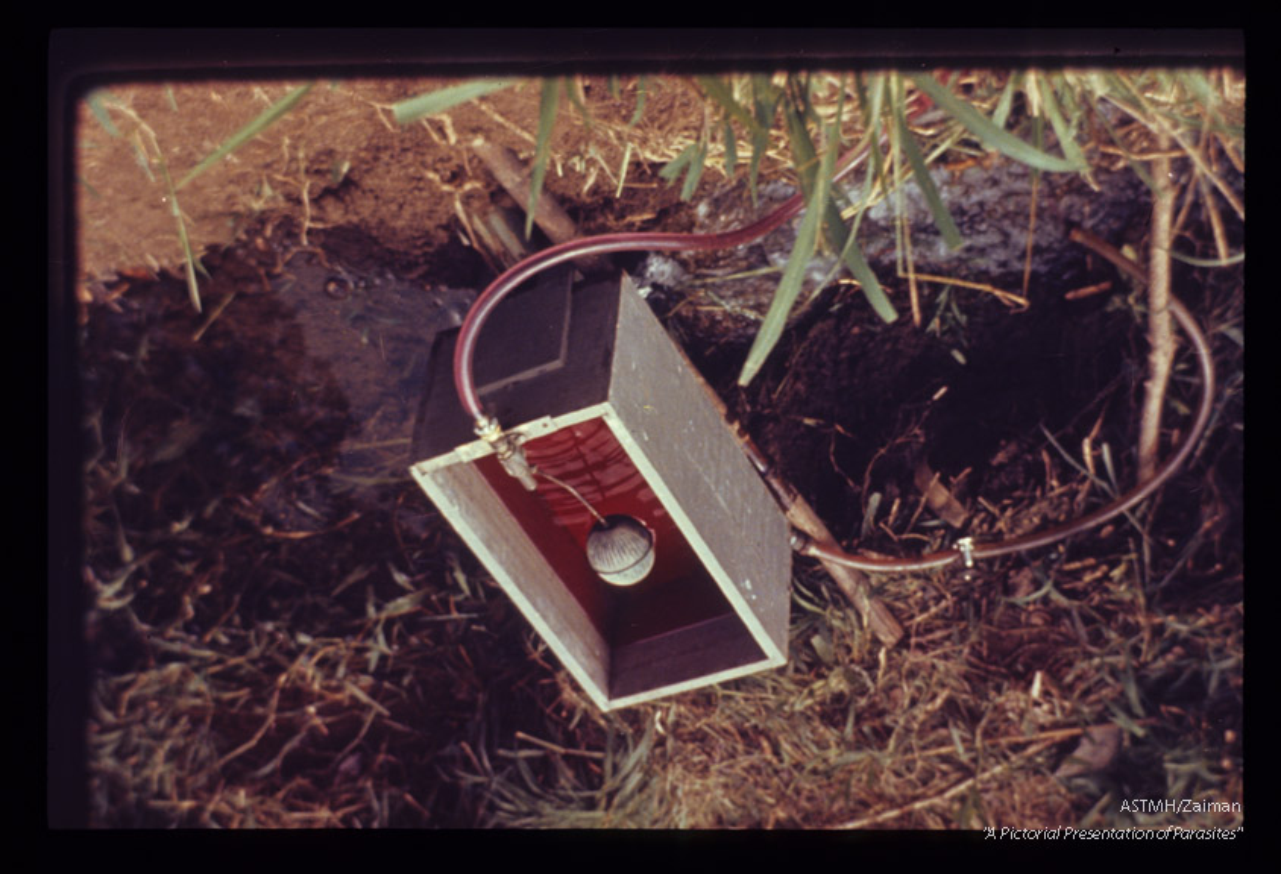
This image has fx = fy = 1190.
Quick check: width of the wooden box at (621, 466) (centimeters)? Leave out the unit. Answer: 20.1
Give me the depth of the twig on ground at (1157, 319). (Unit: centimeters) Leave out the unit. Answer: 90.3
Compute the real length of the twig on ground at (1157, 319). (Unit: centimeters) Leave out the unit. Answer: 24.5
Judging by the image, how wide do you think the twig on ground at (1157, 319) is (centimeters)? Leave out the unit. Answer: 1.6
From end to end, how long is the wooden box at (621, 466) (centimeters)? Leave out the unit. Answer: 31.7
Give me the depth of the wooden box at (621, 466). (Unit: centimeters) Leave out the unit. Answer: 87.1
